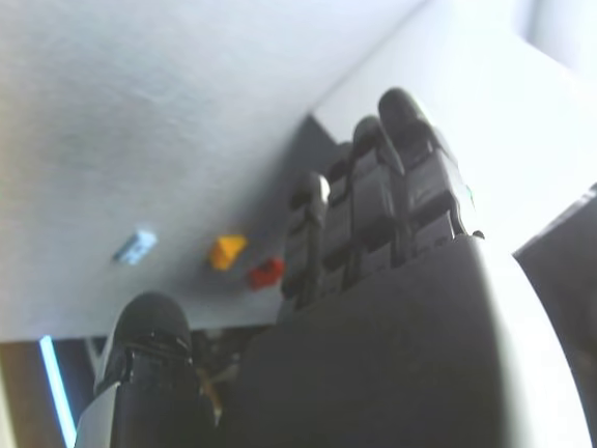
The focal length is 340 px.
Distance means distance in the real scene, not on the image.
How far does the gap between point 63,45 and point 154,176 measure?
0.105m

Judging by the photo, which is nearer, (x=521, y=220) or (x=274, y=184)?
(x=521, y=220)

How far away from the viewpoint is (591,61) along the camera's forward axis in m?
0.359

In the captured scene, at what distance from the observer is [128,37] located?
0.185 meters

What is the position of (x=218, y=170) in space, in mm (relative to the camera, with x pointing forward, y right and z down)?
(293, -67, -45)

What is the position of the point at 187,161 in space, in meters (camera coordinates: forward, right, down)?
(0.268, -0.085, -0.048)

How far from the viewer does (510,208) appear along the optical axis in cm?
20.2

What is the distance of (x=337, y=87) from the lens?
288mm

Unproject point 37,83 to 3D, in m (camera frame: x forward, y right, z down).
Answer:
(0.179, -0.132, -0.071)

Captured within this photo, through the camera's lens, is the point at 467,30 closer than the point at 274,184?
Yes

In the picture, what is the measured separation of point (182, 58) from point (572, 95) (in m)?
0.242

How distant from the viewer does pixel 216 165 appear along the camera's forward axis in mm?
286

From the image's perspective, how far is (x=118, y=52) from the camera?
0.187 metres

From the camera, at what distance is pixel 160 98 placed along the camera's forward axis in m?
0.218

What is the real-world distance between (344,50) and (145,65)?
146 millimetres

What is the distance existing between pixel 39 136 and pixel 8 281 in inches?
5.51

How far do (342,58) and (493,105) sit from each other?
117mm

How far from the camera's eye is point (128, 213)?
0.278 meters

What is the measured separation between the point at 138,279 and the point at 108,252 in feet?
0.209

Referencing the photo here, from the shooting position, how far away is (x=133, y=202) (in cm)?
27.3
